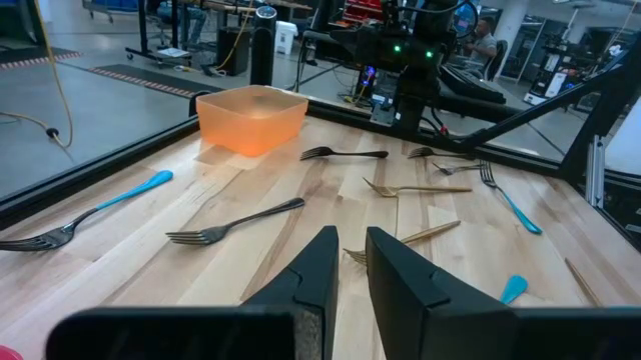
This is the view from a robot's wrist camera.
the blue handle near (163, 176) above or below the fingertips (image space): above
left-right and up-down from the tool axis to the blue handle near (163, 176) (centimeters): left 21.4; down 7.7
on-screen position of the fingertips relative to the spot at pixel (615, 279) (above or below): above
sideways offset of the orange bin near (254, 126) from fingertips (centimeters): left 11.8
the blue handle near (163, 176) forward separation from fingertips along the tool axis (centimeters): 29.2
